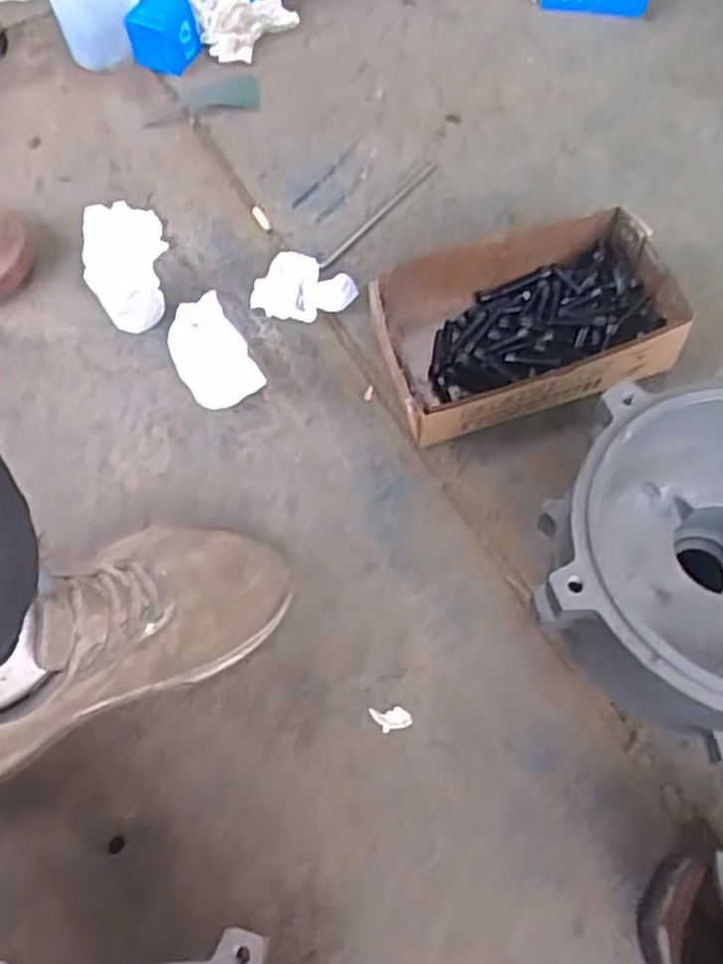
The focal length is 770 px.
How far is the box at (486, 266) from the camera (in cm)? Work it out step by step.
Opposite edges: (387, 367), (675, 278)
True span: about 25.8 cm
Span in pixels = sqrt((675 - 387)^2 + (367 - 278)^2) = 301 px
Depth = focal length * true span / span in pixels = 770 * 25.8 / 301 = 66.0 cm
